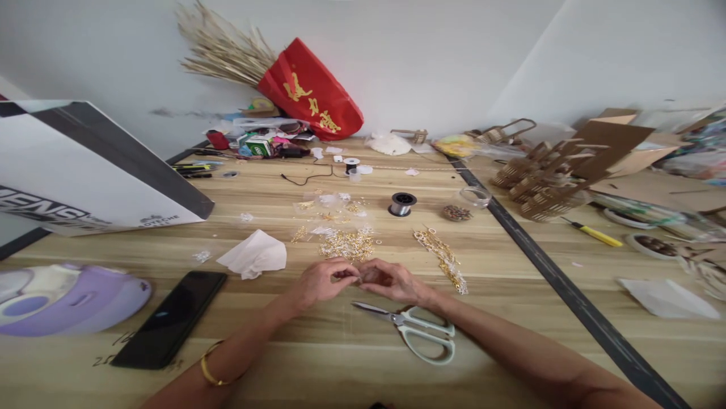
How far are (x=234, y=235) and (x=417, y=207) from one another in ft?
1.666

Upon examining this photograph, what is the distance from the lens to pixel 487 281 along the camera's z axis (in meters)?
0.363

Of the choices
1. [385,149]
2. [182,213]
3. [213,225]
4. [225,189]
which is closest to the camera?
[182,213]

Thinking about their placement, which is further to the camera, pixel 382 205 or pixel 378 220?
pixel 382 205

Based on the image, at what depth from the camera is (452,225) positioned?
0.481 metres

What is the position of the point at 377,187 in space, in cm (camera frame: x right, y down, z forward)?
(7.5, -9.4, 60.9)

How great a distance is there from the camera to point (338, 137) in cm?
92.0

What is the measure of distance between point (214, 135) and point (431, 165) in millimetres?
924

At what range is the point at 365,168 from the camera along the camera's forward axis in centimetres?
69.0

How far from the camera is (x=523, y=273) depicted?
38.2 cm

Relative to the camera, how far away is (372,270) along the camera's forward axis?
1.044 feet

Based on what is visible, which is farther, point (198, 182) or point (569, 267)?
point (198, 182)

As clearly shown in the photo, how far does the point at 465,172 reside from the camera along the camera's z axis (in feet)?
2.349

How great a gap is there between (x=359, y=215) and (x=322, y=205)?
0.119 metres

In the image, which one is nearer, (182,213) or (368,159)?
(182,213)

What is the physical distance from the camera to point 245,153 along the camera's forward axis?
2.426ft

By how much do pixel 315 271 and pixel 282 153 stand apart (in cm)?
67.4

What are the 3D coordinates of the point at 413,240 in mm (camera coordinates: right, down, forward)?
(144, 107, 437)

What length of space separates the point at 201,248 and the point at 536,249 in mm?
807

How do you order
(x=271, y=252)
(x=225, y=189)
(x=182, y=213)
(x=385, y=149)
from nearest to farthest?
(x=271, y=252), (x=182, y=213), (x=225, y=189), (x=385, y=149)

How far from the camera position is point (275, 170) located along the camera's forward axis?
67.0 centimetres

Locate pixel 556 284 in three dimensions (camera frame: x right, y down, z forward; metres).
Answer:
(0.418, 0.212, 0.367)

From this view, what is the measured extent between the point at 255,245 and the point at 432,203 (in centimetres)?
50.5
